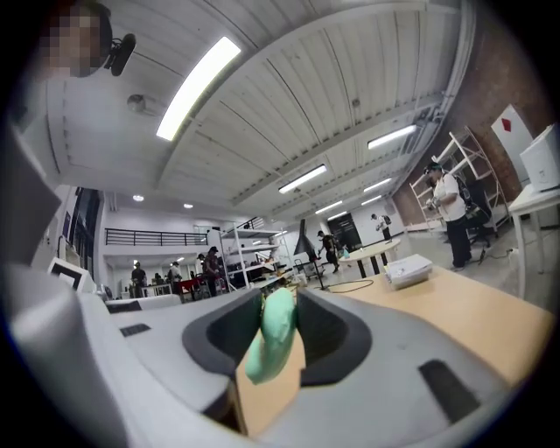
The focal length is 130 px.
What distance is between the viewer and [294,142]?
7.520 ft

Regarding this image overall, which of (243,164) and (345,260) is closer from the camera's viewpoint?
(345,260)

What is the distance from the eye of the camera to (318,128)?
81.18 inches

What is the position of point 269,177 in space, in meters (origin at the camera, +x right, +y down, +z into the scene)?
(-0.244, -1.097, 3.091)

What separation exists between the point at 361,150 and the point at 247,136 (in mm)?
2909

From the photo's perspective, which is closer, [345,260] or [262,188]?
[345,260]

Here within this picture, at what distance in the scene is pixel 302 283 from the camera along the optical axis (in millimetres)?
3578

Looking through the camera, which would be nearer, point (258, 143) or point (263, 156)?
point (258, 143)

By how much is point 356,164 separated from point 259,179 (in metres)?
2.977

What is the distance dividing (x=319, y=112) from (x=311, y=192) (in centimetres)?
301.6

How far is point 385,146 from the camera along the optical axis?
2833 mm

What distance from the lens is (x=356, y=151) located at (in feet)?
9.647

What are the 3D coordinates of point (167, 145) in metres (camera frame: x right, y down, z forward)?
(-1.711, -1.180, 1.493)

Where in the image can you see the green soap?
[270, 339]

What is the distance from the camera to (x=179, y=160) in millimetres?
1877

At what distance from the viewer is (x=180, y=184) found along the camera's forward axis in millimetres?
2429

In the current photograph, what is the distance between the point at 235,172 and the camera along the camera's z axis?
2696mm

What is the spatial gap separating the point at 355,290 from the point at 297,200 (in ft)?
14.481
